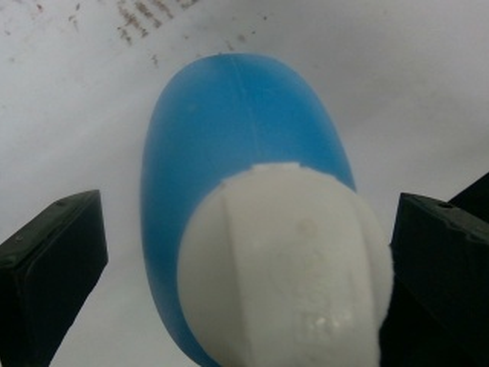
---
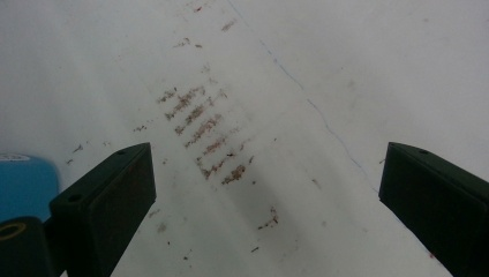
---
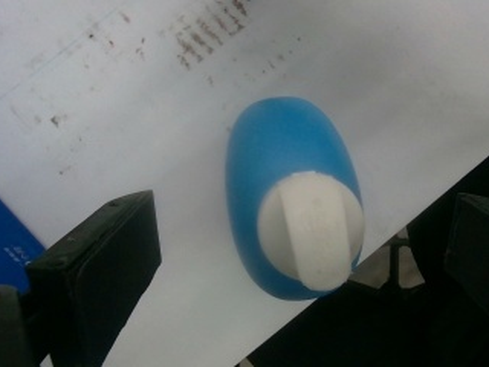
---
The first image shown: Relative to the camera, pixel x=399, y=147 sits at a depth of 26 cm.
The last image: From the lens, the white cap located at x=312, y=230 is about 9 cm away.
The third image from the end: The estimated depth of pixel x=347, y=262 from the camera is 4 cm.
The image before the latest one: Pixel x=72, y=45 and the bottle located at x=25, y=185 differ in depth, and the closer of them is the bottle located at x=25, y=185.
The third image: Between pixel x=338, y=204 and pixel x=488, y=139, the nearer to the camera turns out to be pixel x=338, y=204.
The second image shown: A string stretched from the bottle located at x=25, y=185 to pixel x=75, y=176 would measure 3 cm.
